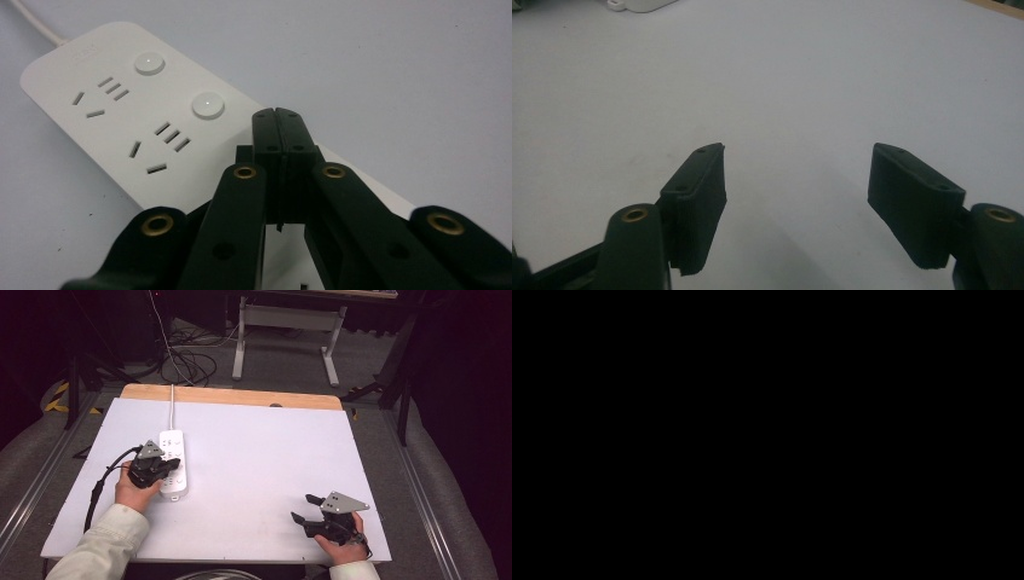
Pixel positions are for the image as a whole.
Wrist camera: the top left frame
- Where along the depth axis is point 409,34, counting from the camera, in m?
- Depth: 0.206 metres.
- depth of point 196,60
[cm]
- Estimated at 18.3 centimetres.
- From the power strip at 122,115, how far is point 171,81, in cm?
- Around 2.8 centimetres.
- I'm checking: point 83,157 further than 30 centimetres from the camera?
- nope
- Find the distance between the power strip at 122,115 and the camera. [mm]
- The depth is 117 millimetres.
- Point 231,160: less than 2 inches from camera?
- nope
